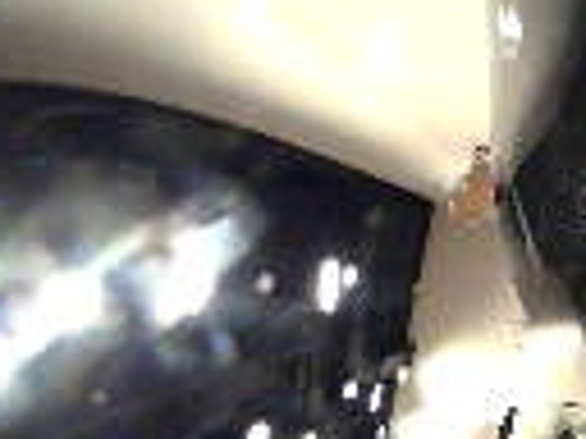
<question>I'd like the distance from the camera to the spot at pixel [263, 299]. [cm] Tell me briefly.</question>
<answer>From the viewpoint of this photo, the spot at pixel [263, 299] is 393.8 cm away.</answer>
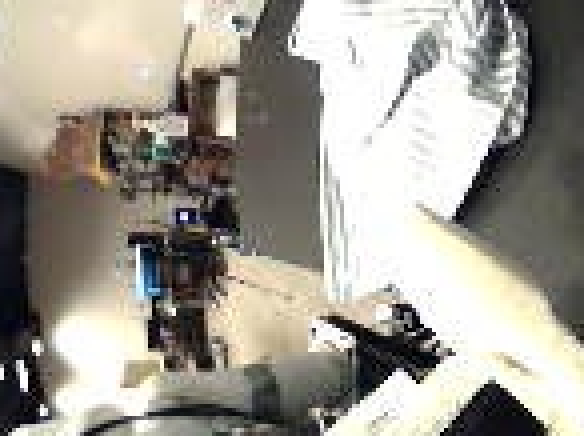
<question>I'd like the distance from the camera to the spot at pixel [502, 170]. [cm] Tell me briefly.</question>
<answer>From the viewpoint of this photo, the spot at pixel [502, 170] is 19.1 cm away.</answer>
